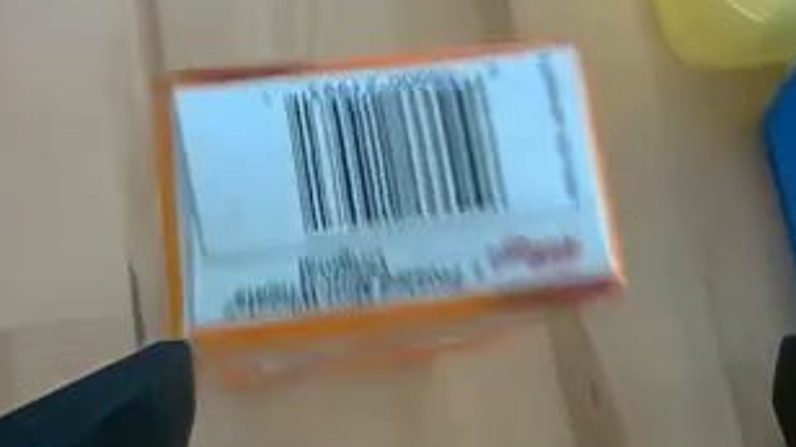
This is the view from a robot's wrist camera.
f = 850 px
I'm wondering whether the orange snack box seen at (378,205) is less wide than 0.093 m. Yep.
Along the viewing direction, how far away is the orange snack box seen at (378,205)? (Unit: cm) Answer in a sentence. The camera sees the orange snack box seen at (378,205) at a depth of 12.7 cm.
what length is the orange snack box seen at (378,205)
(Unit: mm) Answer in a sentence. The actual length of the orange snack box seen at (378,205) is close to 68 mm.
